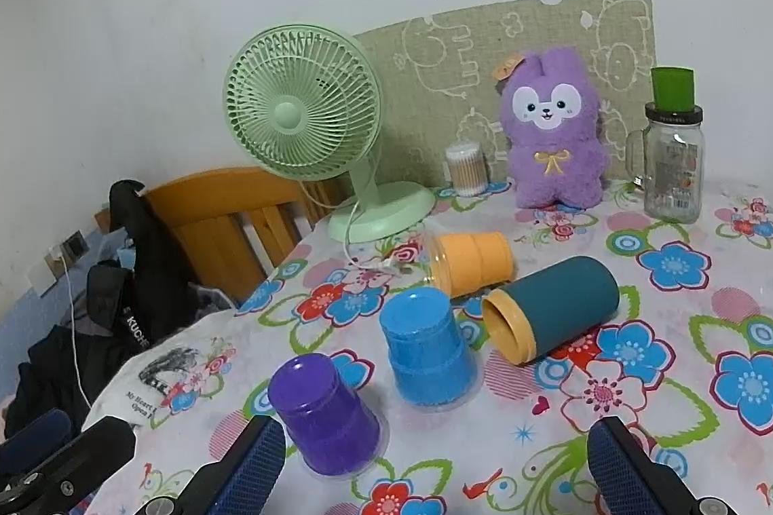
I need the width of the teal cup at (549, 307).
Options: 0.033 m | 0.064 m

0.064 m

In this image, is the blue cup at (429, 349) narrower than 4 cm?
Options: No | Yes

No

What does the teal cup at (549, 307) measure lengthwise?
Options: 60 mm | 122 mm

122 mm

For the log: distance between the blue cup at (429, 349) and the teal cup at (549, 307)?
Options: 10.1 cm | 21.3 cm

10.1 cm

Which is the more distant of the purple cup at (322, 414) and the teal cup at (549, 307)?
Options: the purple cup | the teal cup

the teal cup

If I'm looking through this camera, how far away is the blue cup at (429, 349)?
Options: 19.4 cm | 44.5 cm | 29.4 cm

29.4 cm

